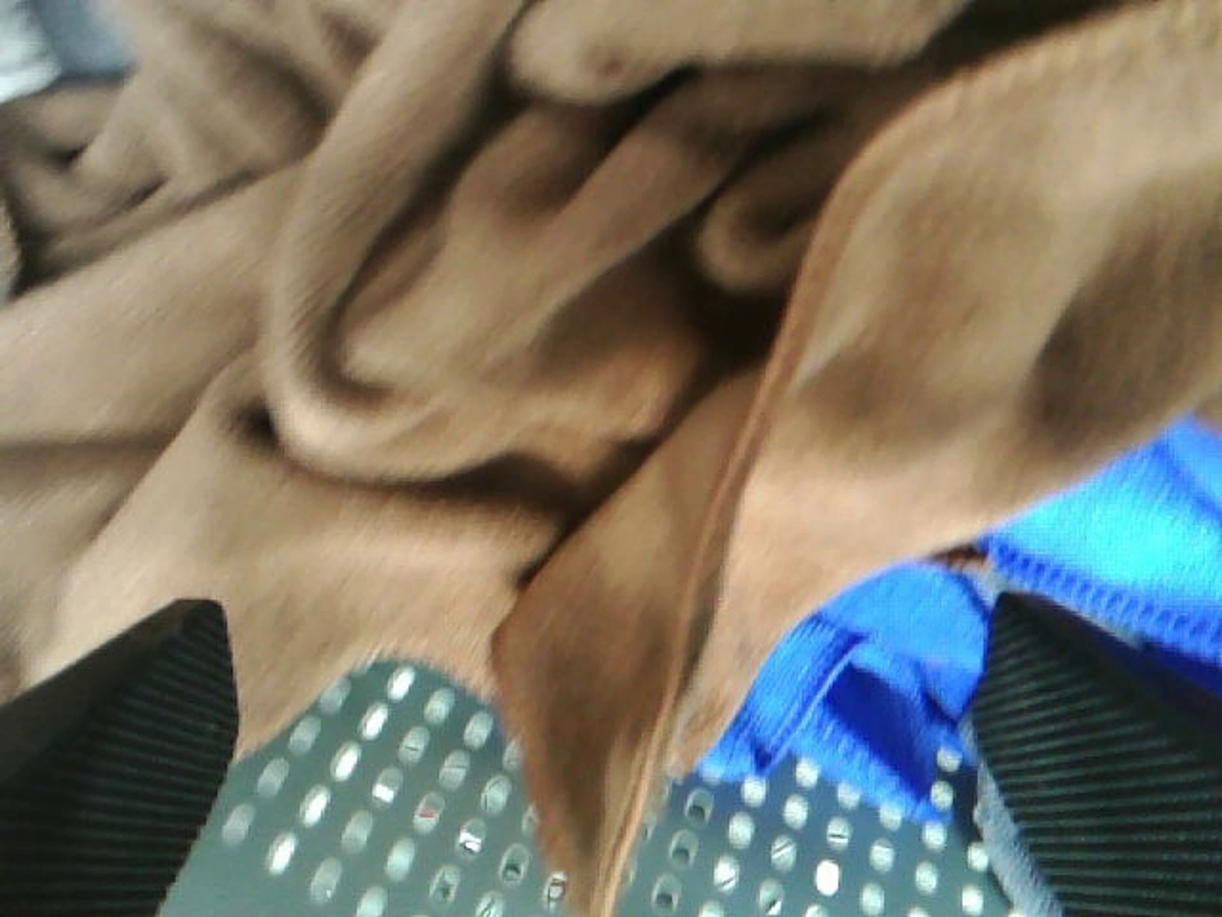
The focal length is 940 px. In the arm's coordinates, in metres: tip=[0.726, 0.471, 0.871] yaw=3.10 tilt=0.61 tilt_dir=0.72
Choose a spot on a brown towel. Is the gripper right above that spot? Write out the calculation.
Brown towel: at (571, 325)
Where the gripper would land: (647, 593)
Offset right in the picture ≈ -0.022 m
Offset up in the picture ≈ 0.025 m
Picture right, in the arm's axes = (cos(yaw), sin(yaw)) = (cos(3.10), sin(3.10)) = (-0.999, 0.042)
Picture up, in the arm's axes = (-sin(yaw), cos(yaw)) = (-0.042, -0.999)
Move = offset right × picture right + offset up × picture up = -0.022 × (-0.999, 0.042) + 0.025 × (-0.042, -0.999) = (0.021, -0.026) m
Target = tip + move = (0.726, 0.471) + (0.021, -0.026) = (0.747, 0.445) m
Length of the move = √(0.021² + (-0.026)²) = 0.033 m
Lined up (within 0.02 m)? 0.033 ≥ 0.02, so no
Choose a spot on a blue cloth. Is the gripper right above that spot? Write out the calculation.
Blue cloth: at (1072, 556)
Where the gripper would land: (647, 593)
Offset right in the picture ≈ 0.056 m
Offset up in the picture ≈ -0.024 m (measured parallel to the ground, though from here the point appears above the landing spot)
Picture right, in the arm's axes = (cos(yaw), sin(yaw)) = (cos(3.10), sin(3.10)) = (-0.999, 0.042)
Picture up, in the arm's axes = (-sin(yaw), cos(yaw)) = (-0.042, -0.999)
Move = offset right × picture right + offset up × picture up = 0.056 × (-0.999, 0.042) + (-0.024) × (-0.042, -0.999) = (-0.055, 0.026) m
Target = tip + move = (0.726, 0.471) + (-0.055, 0.026) = (0.671, 0.497) m
Length of the move = √((-0.055)² + 0.026²) = 0.061 m
Lined up (within 0.02 m)? 0.061 ≥ 0.02, so no
